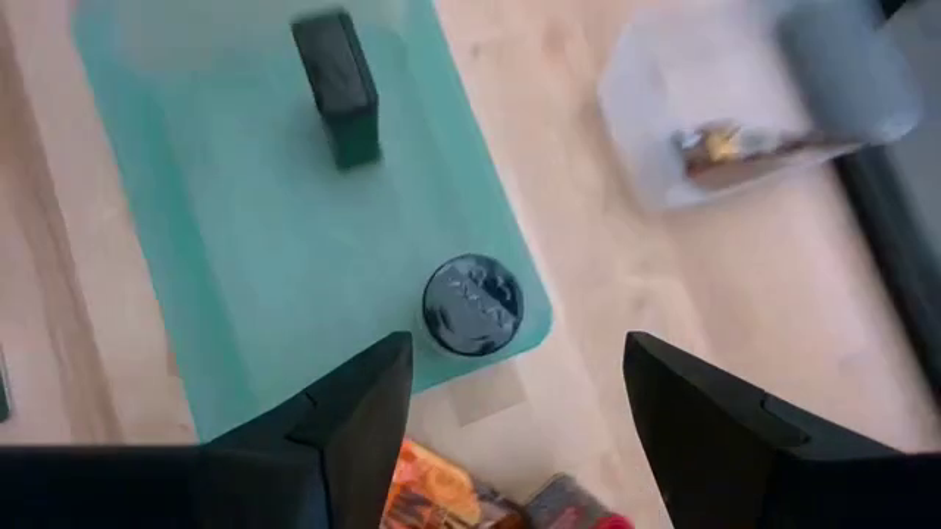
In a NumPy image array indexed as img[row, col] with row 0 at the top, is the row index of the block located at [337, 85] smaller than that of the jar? yes
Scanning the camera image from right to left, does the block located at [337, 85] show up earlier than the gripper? no
